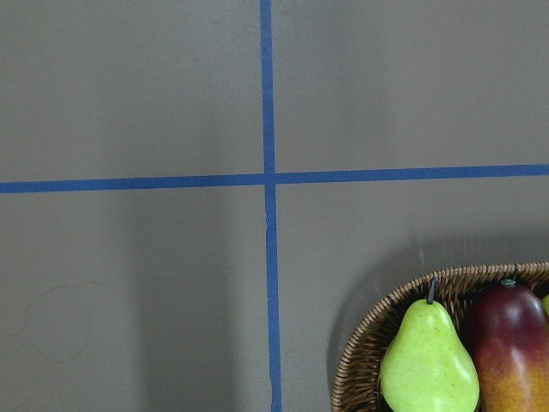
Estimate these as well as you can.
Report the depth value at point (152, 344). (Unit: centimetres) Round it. around 36 centimetres
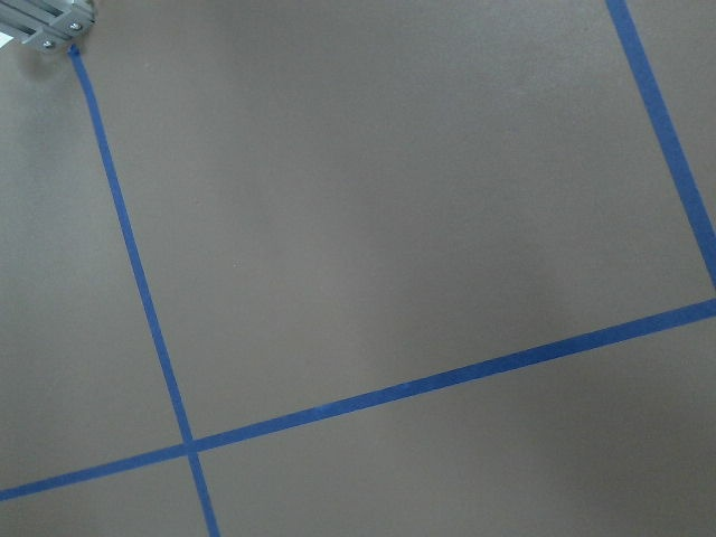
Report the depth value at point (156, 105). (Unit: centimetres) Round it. around 43 centimetres
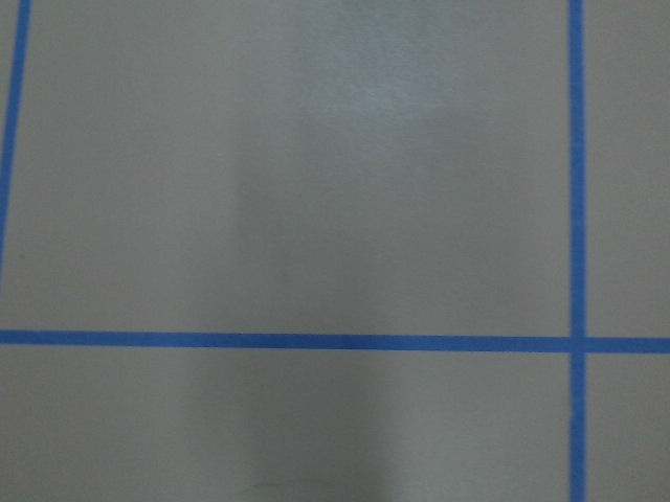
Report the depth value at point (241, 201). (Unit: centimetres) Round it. around 33 centimetres
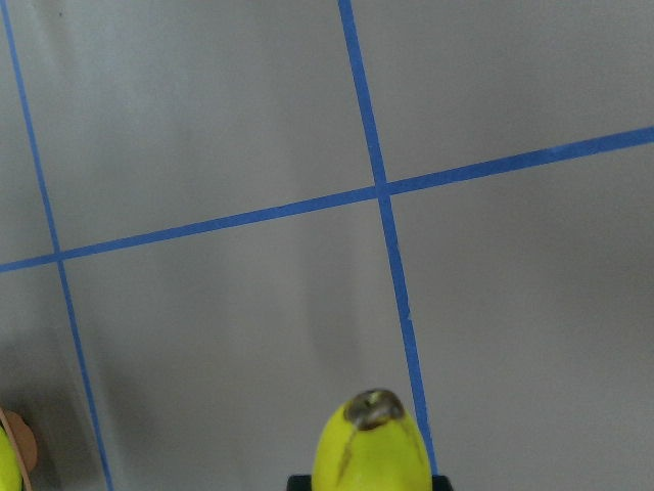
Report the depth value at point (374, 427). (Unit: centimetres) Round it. around 12 centimetres
